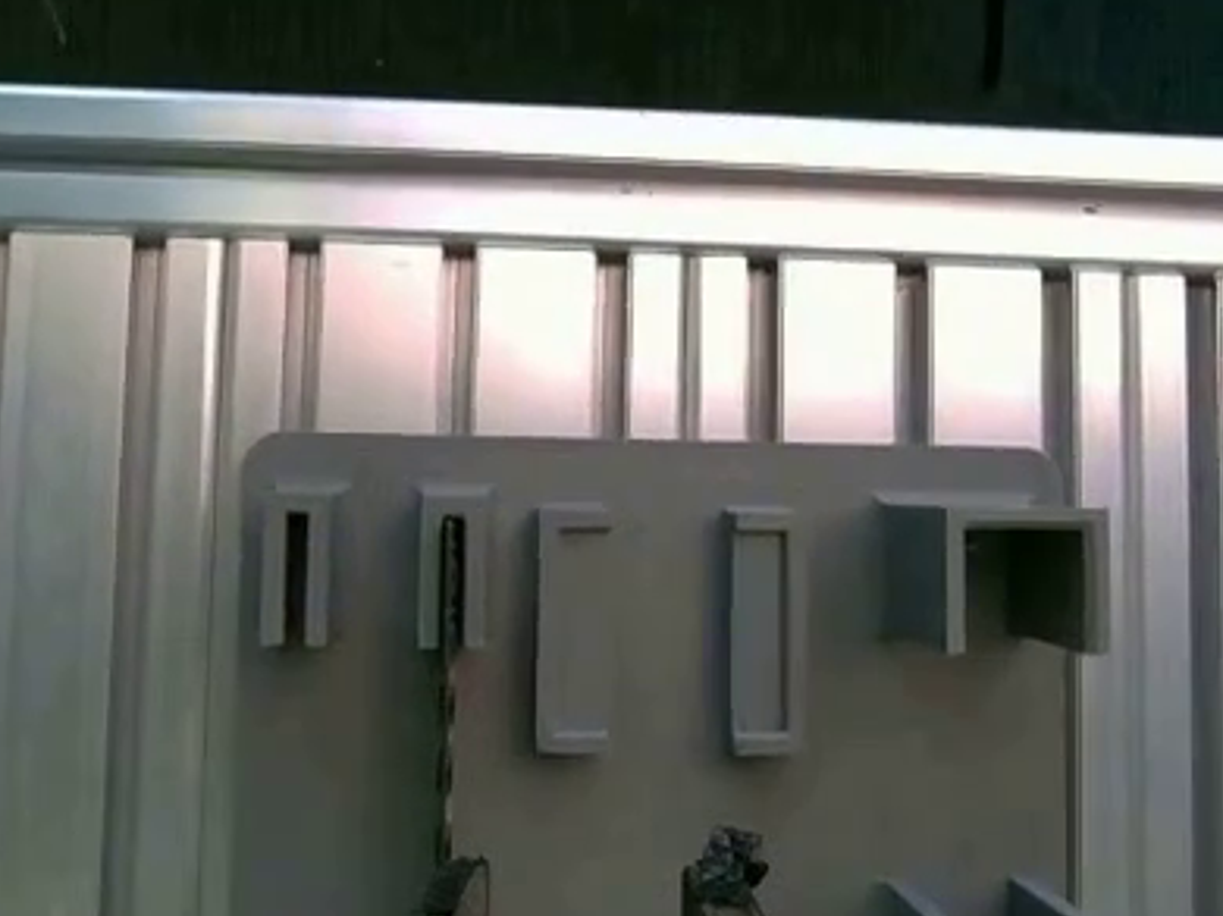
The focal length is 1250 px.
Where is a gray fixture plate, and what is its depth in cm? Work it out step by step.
Position in the image: (895, 757)
Endpoints: (239, 768), (1066, 786)
Span in pixels = sqrt((1066 - 239)^2 + (786 - 768)^2) = 827 px
Actual span: about 20.8 cm
Depth = focal length * actual span / span in pixels = 1250 * 20.8 / 827 = 31.4 cm
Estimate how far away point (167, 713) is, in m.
0.31
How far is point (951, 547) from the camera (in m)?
0.28
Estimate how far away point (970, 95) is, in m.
1.15
